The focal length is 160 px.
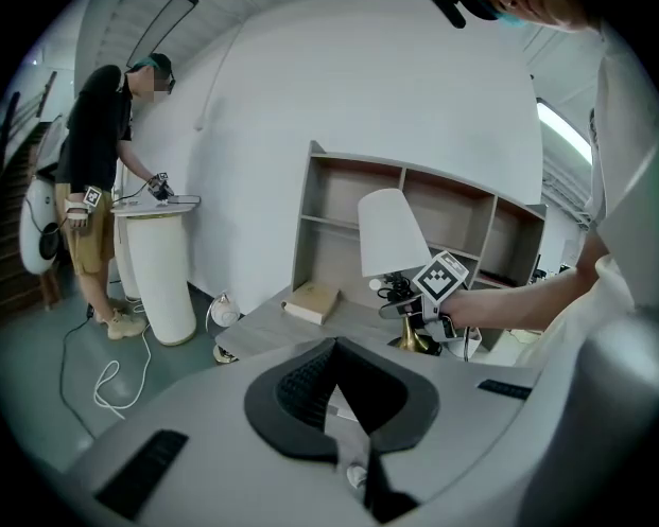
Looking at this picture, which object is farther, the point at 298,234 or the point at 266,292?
the point at 266,292

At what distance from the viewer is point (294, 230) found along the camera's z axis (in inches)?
28.45

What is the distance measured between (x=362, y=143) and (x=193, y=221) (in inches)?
47.64

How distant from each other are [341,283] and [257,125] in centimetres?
92.4

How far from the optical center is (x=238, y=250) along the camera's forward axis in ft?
2.85

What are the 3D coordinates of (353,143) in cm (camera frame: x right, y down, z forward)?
(9.7, -48.3, 55.0)

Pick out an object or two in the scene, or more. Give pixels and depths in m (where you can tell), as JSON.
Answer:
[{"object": "lamp", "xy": [392, 232], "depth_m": 0.307}, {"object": "white pedestal", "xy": [160, 270]}, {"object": "person", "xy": [97, 164]}]

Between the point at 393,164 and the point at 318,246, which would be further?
the point at 318,246

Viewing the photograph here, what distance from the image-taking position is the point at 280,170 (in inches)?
26.29

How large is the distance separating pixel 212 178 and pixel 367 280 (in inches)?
43.00

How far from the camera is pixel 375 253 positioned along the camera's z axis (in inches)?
12.79

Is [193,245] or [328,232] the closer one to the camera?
[328,232]

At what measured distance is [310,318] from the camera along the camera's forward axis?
54.2cm

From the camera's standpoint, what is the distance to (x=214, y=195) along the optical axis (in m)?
0.83

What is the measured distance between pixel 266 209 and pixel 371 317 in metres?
0.70

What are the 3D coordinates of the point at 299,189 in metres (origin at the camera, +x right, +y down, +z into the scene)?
(-0.132, -0.330, 0.666)

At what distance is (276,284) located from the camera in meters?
0.84

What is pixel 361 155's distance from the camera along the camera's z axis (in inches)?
21.78
